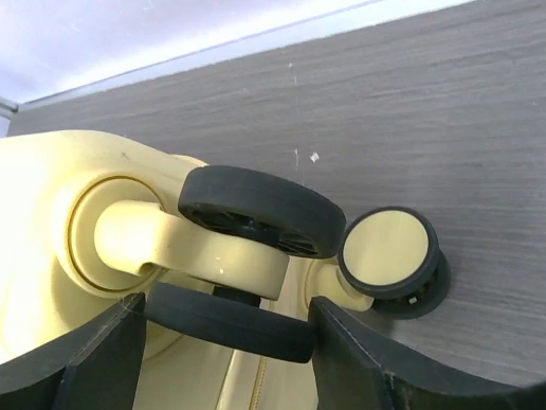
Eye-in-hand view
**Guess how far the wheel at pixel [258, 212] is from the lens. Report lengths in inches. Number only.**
4.1

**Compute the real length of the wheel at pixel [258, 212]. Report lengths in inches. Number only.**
1.8

